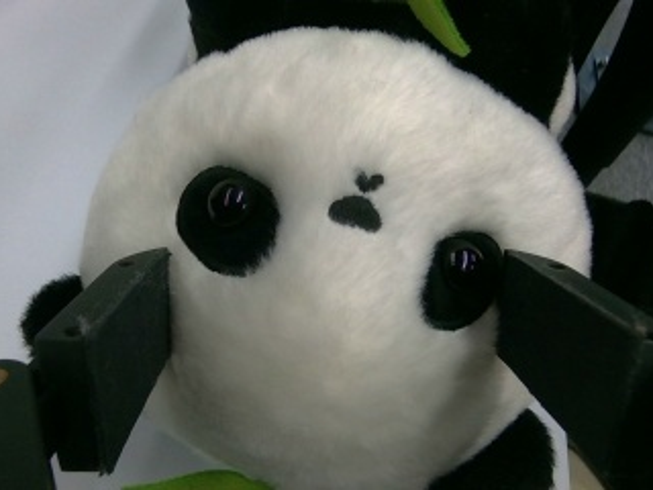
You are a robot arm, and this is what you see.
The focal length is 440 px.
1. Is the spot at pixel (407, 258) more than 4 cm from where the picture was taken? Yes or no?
Yes.
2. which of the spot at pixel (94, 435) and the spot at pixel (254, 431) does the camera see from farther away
The spot at pixel (254, 431), it's more distant.
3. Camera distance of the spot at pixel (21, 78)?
That's 21.3 cm.
